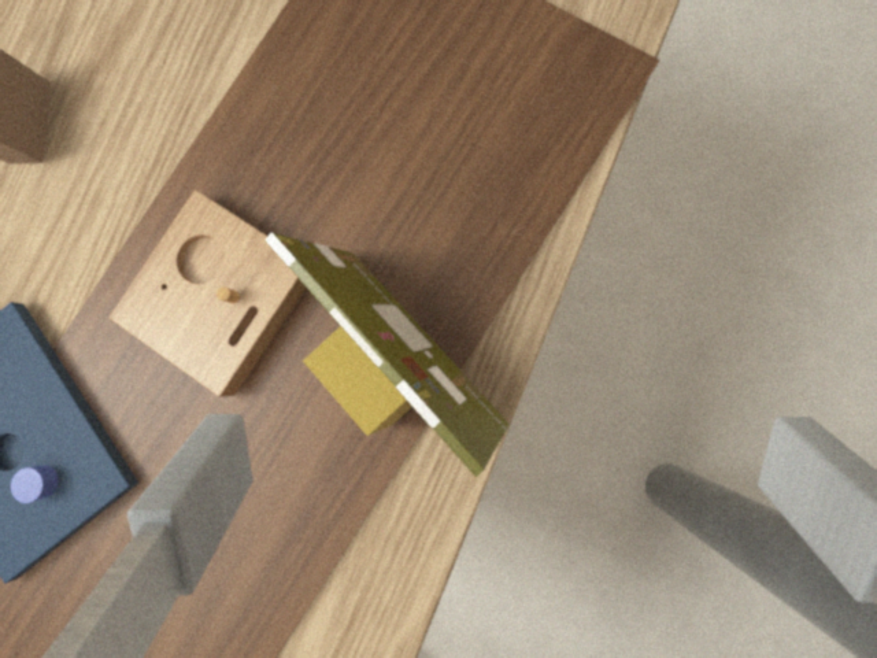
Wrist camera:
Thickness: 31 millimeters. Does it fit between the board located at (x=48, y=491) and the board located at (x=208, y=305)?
Yes.
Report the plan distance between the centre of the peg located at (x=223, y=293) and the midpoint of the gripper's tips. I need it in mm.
180
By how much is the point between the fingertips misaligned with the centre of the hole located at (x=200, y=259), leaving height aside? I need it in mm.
212
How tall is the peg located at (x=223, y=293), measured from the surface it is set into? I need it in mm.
13
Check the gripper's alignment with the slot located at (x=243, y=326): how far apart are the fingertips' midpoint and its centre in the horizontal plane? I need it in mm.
167
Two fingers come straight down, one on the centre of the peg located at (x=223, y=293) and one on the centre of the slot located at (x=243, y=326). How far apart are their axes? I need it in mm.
20
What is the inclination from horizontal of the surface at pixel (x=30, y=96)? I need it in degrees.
90
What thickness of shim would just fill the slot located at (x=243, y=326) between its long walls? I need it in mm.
7
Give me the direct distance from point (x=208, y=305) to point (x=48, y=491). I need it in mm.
160
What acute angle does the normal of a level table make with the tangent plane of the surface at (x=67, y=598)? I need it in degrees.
90
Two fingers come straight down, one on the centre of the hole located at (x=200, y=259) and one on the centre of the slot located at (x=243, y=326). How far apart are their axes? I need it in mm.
54
